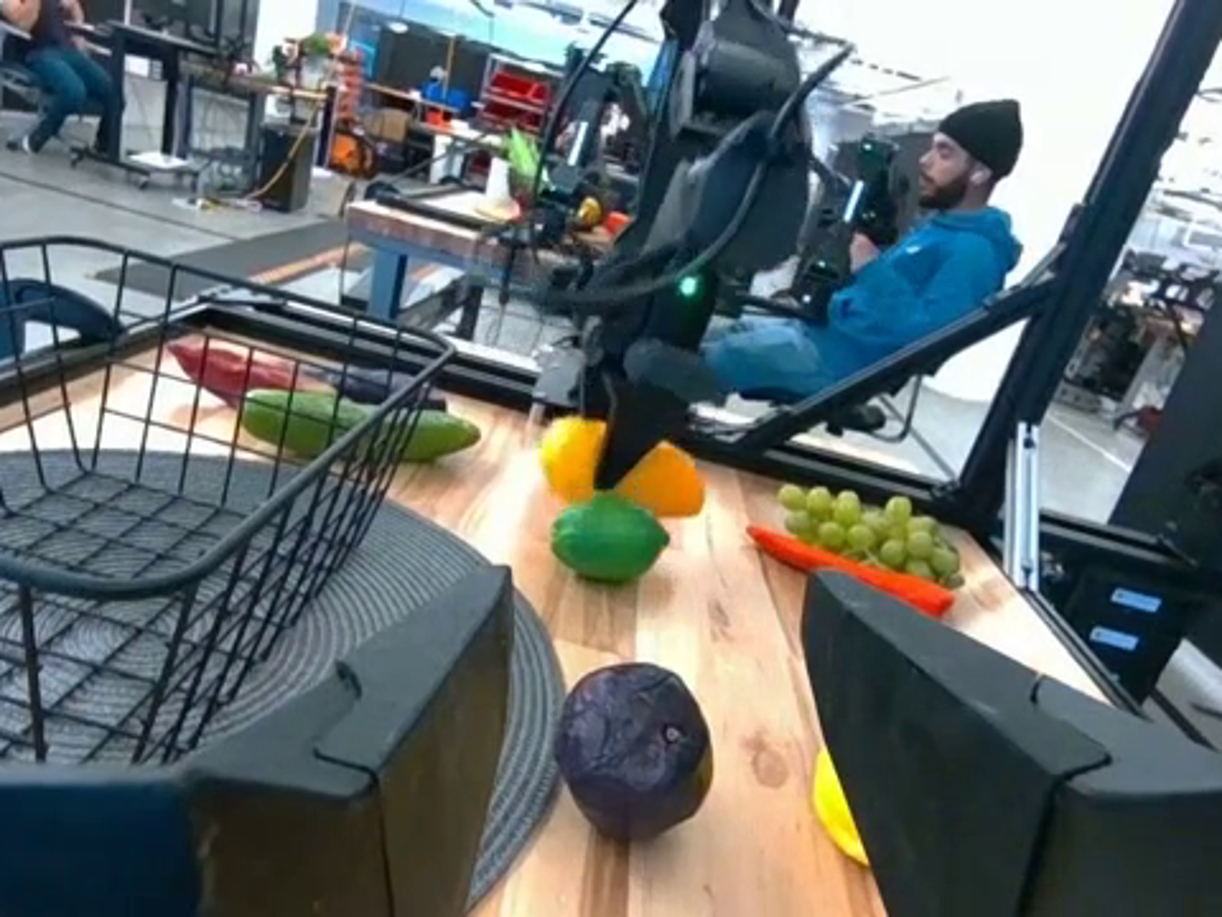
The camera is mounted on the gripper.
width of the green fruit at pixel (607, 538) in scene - 57mm
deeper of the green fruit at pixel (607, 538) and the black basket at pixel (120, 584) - the green fruit
